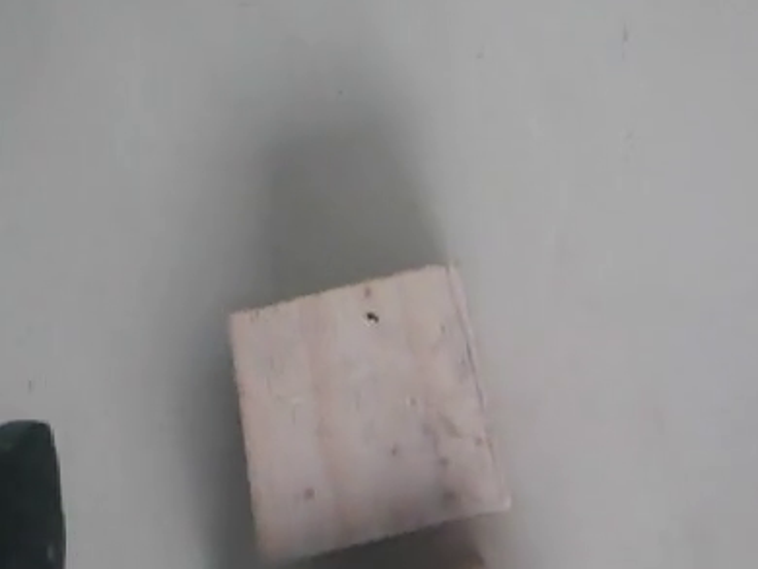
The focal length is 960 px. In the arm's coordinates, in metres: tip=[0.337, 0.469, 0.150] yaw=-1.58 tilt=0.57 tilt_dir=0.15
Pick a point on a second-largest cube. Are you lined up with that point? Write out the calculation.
Second-largest cube: pixel (364, 406)
Where the gripper would land: (453, 457)
Error right in the picture ≈ -0.021 m
Error up in the picture ≈ 0.012 m
Picture right, in the arm's axes = (cos(yaw), sin(yaw)) = (cos(-1.58), sin(-1.58)) = (-0.009, -1.000)
Picture up, in the arm's axes = (-sin(yaw), cos(yaw)) = (1.000, -0.009)
Move = error right · picture right + error up · picture up = -0.021 · (-0.009, -1.000) + 0.012 · (1.000, -0.009) = (0.012, 0.021) m
New position = tip + move = (0.337, 0.469) + (0.012, 0.021) = (0.349, 0.490) m
Length of the move = √(0.012² + 0.021²) = 0.024 m
Lined up (within 0.02 m)? 0.024 ≥ 0.02, so no
